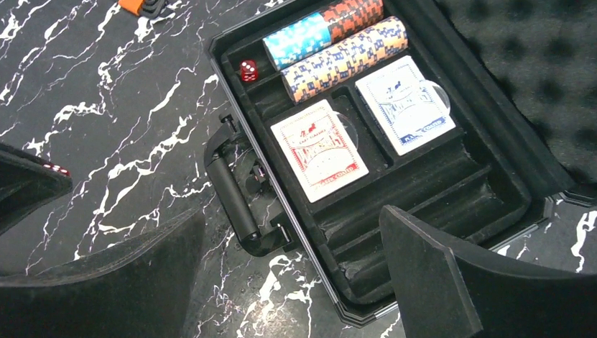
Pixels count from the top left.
depth from camera for the spot at pixel (x=118, y=121)
Answer in mm. Just the number.

372

what is distance of the spot at pixel (x=80, y=97) to the camera
Answer in mm. Just the number.

384

Need depth of the spot at pixel (x=174, y=299) from the camera. Answer in mm. Just the number.

110

Of the spot at pixel (x=423, y=206) and the spot at pixel (x=96, y=289), which one is farther from the camera?

spot at pixel (x=423, y=206)

The spot at pixel (x=63, y=105) is less than 500mm from camera, true?

yep

Estimate the true distance between the spot at pixel (x=174, y=299) and the spot at pixel (x=118, y=121). Answer in mm. Just the number.

331

What's the z-distance of the spot at pixel (x=383, y=274) from the camera in mm? Just the number.

297

